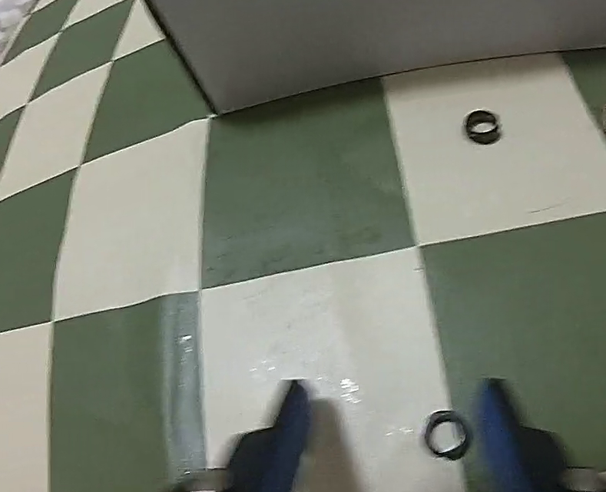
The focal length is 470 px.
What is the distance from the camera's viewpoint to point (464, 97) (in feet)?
0.551

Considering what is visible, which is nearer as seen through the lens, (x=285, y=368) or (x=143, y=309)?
(x=285, y=368)

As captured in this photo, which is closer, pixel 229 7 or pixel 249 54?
pixel 229 7

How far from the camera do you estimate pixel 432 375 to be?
12.8cm

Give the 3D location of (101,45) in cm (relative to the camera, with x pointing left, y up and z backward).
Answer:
(13.7, 13.0, -27.1)

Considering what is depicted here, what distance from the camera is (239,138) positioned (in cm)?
19.0

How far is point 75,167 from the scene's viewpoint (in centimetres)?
21.9

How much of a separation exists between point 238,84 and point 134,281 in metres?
0.087

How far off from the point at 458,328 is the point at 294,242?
0.202 ft

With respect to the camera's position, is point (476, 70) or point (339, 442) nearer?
point (339, 442)

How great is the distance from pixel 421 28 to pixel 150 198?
0.416ft

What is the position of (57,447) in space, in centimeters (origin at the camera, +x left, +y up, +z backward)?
(9.9, -7.5, -15.4)

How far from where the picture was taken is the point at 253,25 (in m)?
0.159

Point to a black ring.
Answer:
[446, 434]

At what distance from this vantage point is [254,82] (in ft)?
0.605

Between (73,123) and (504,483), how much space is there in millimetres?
261

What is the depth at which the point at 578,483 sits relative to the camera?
0.067 metres

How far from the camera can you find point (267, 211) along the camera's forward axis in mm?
169
